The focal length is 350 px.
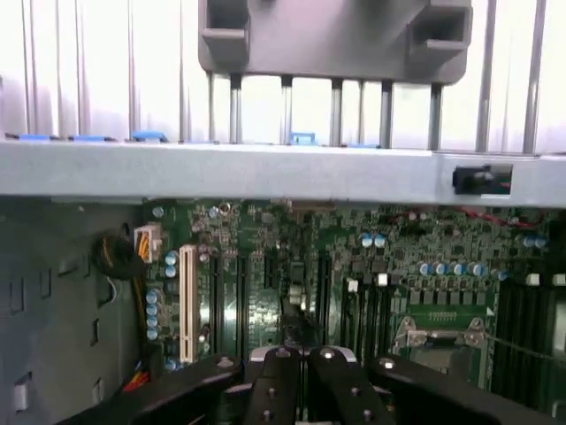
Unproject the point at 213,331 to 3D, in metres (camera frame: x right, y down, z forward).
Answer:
(-0.053, 0.088, 0.267)

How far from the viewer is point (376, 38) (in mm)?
267

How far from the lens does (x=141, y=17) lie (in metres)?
0.264

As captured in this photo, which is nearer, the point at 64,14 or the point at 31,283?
the point at 31,283

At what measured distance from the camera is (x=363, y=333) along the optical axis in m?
0.270

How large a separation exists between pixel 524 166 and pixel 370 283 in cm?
15.6

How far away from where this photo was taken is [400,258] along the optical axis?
266mm

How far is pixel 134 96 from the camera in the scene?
0.269 meters

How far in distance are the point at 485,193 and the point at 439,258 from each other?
0.555 ft

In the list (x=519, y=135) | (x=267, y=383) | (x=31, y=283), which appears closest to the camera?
(x=267, y=383)

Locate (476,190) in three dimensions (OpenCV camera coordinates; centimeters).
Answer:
(6.3, -0.8, 11.3)

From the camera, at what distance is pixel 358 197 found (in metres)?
0.111

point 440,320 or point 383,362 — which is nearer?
point 383,362

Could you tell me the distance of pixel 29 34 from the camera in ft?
0.851

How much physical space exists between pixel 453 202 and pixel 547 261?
21.9 cm

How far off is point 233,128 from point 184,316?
14.8cm

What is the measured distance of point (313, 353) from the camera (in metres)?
0.110
